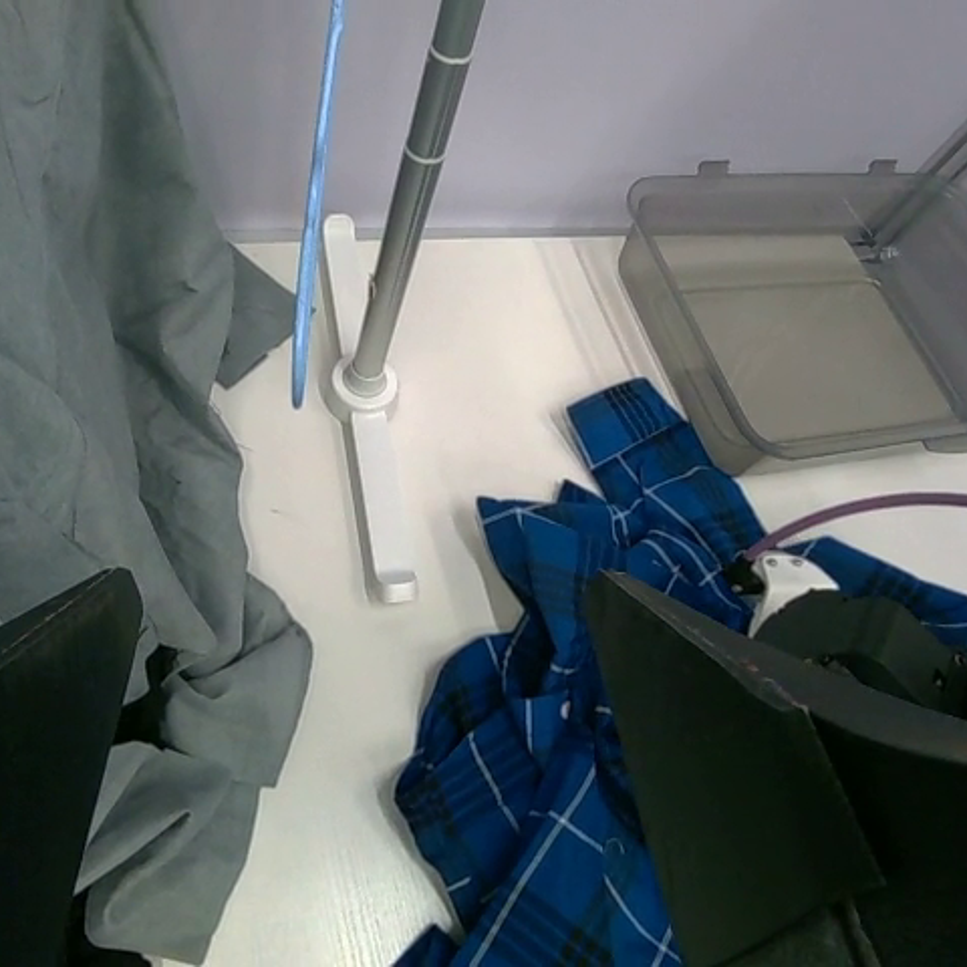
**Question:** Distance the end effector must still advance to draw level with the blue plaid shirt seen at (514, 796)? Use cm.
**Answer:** Around 9.9 cm

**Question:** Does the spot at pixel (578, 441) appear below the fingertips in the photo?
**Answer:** No

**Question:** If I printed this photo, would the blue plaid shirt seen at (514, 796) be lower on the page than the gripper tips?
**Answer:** Yes

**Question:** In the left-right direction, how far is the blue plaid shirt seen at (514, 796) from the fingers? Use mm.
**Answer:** Right: 93 mm

